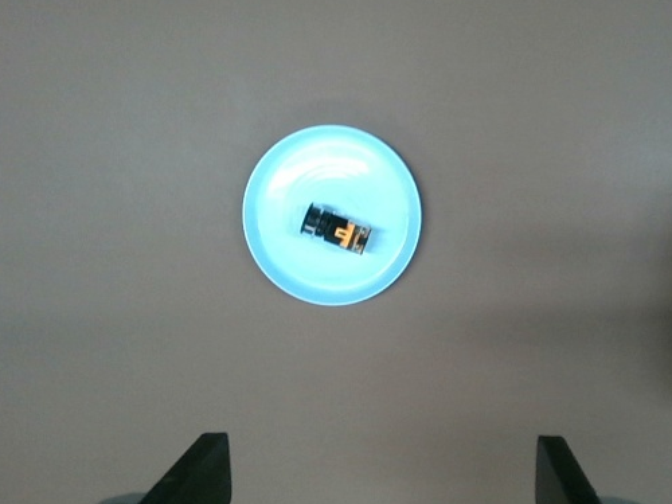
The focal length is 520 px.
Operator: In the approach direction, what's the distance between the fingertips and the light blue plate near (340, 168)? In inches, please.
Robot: About 15.4 in along the axis.
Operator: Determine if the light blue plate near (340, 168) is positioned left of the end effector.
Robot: Yes
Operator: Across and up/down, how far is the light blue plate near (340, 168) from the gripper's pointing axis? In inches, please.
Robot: Move 2.7 in left and 5.2 in up.
